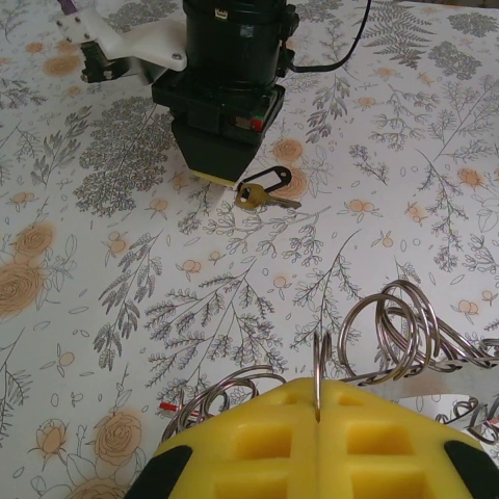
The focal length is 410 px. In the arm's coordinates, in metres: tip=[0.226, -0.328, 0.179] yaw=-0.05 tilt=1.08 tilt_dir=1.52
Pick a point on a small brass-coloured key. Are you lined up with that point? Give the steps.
Small brass-coloured key: at (263, 197)
Where the gripper would land if lowered straight down: (319, 481)
Gap right in the picture ≈ -0.042 m
Gap up in the picture ≈ 0.207 m
Picture right, in the arm's axes = (cos(yaw), sin(yaw)) = (cos(-0.05), sin(-0.05)) = (0.999, -0.050)
Picture up, in the arm's axes = (-sin(yaw), cos(yaw)) = (0.050, 0.999)
Move = gap right × picture right + gap up × picture up = -0.042 × (0.999, -0.050) + 0.207 × (0.050, 0.999) = (-0.032, 0.209) m
Goal = tip + move = (0.226, -0.328) + (-0.032, 0.209) = (0.194, -0.119) m
Length of the move = √((-0.032)² + 0.209²) = 0.211 m
Lined up (within 0.02 m)? 0.211 ≥ 0.02, so no
